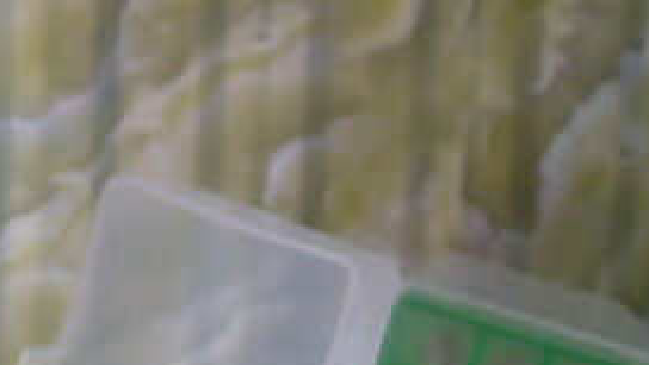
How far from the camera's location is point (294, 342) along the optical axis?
414 millimetres

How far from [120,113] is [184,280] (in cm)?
6.8

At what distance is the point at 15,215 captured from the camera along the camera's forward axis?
424mm

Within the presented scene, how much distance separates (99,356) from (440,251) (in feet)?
0.446

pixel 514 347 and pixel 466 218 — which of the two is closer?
pixel 514 347

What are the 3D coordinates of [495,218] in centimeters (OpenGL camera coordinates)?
(6.5, -1.4, -40.7)

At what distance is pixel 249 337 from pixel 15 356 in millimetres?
90

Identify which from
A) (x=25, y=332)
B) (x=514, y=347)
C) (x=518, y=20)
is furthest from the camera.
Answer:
(x=25, y=332)

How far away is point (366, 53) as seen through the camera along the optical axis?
40.7 cm

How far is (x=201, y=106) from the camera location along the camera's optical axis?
1.358 ft

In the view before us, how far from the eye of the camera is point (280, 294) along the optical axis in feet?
1.359

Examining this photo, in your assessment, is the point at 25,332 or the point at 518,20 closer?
the point at 518,20

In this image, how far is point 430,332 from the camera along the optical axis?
27.6 centimetres

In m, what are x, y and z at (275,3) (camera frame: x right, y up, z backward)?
(-0.018, 0.067, -0.409)

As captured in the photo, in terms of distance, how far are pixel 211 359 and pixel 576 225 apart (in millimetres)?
149

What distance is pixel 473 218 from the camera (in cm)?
40.8

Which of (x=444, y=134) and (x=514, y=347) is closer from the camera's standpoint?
(x=514, y=347)

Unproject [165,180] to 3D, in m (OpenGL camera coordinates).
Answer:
(-0.060, 0.001, -0.417)

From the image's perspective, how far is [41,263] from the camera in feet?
1.392

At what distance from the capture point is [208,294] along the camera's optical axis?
0.417m

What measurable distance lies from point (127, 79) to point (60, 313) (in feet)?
0.304

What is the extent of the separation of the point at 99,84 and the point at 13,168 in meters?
0.045

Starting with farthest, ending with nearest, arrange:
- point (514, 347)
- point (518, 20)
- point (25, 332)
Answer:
point (25, 332), point (518, 20), point (514, 347)
